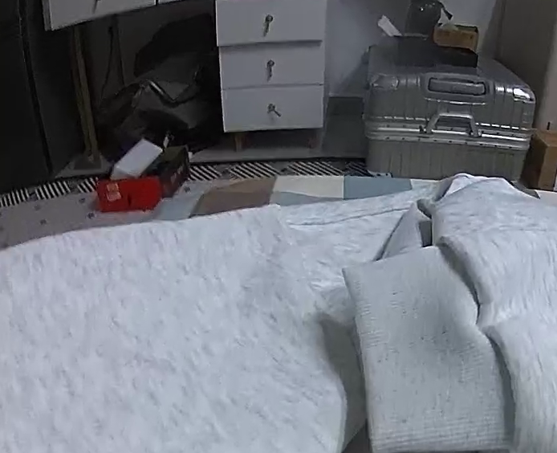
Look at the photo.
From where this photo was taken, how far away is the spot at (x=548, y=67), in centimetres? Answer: Roughly 136.6 centimetres.
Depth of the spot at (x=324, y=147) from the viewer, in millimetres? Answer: Roughly 1657 millimetres.
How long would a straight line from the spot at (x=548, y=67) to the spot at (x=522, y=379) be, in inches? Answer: Roughly 60.0 inches.
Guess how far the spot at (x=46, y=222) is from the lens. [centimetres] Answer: Roughly 146.9 centimetres.
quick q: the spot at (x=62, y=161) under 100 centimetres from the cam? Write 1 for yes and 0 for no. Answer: 0
